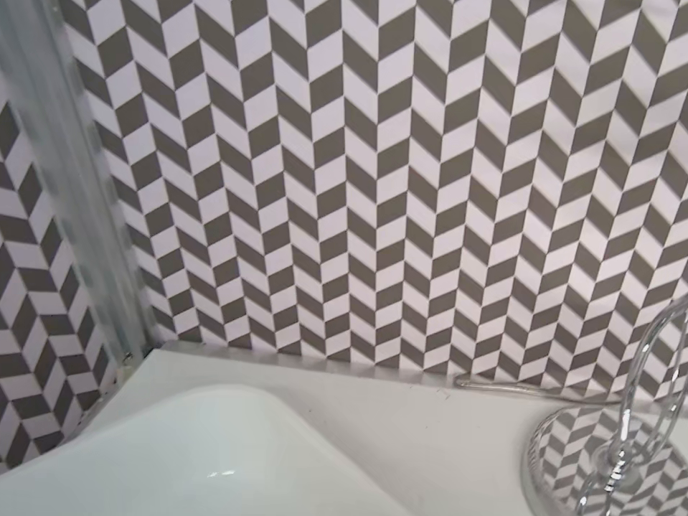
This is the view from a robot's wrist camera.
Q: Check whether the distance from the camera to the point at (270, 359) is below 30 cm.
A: Nope.
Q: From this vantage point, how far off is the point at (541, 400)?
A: 44.4 cm.
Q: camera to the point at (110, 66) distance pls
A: 42.9 cm.
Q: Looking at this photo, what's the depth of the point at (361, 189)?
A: 41.9 cm.
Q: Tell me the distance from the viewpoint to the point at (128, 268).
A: 49.8 cm.
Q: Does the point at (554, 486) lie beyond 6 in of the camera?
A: Yep.
